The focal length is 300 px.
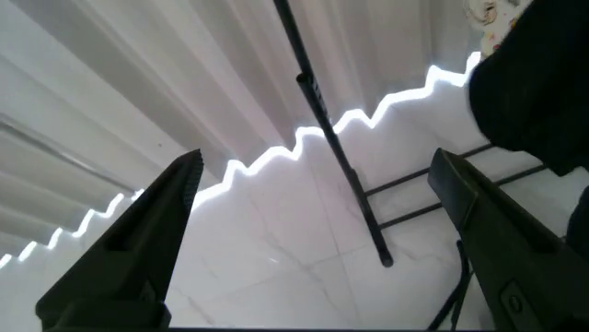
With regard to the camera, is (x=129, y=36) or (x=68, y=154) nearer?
(x=129, y=36)

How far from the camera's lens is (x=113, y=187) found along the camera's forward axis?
1488mm

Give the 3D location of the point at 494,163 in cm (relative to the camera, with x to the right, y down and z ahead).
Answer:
(74.3, -1.0, 108.9)

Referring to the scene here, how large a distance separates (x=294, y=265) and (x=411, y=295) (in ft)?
1.407

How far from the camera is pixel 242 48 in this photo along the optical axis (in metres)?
1.043

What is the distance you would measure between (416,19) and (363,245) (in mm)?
869

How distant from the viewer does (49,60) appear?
89.0cm

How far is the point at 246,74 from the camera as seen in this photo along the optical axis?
1101mm

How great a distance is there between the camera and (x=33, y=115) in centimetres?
105.8

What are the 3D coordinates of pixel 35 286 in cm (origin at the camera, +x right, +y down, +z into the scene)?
(-134.1, 62.5, 154.3)

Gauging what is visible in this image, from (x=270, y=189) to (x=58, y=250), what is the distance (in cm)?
123.8

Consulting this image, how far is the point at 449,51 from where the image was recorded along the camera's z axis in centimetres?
124.7

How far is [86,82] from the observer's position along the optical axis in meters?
0.973

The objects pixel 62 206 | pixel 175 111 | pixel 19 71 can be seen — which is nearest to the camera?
pixel 19 71

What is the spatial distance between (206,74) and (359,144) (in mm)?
678

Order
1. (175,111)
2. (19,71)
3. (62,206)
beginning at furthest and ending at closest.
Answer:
1. (62,206)
2. (175,111)
3. (19,71)

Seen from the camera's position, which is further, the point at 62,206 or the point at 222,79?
the point at 62,206

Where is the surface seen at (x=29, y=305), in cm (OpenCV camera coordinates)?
(-131.7, 69.8, 148.6)

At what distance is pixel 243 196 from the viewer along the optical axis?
53.72 inches

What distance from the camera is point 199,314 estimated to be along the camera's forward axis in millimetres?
1191

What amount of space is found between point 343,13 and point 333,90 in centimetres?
34.2

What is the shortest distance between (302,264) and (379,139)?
604 mm
